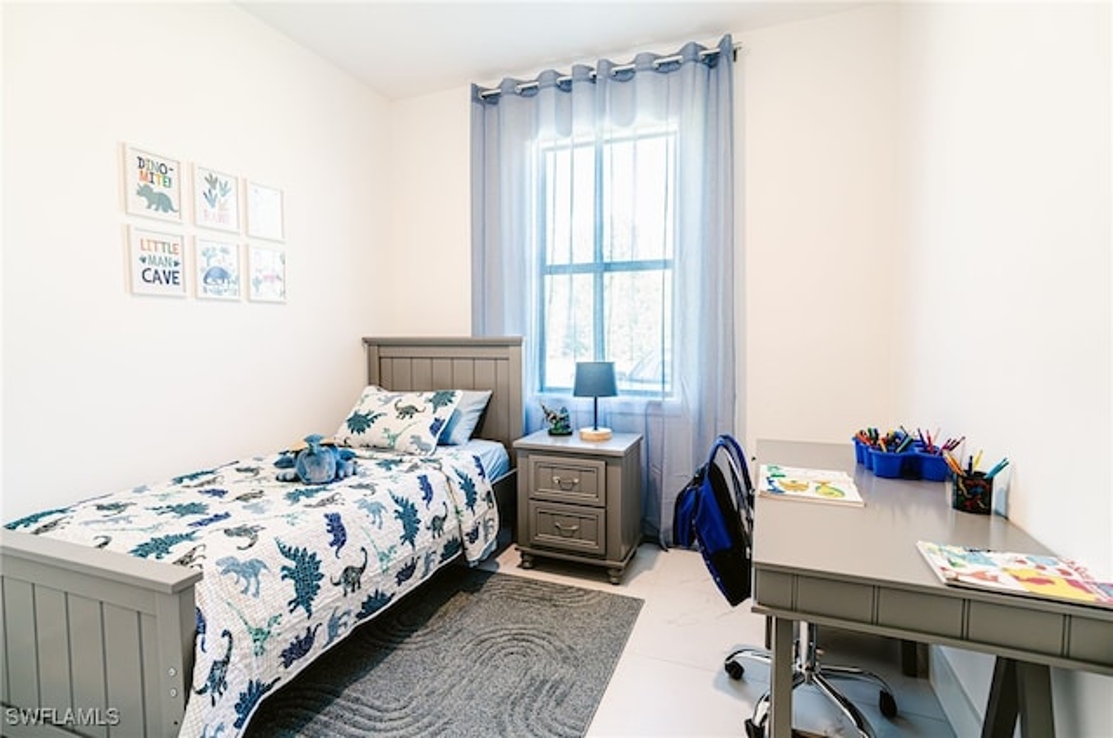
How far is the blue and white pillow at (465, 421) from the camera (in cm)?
296.4
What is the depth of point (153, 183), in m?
2.133
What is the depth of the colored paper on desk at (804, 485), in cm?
158.5
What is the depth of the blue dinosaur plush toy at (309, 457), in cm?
217.0
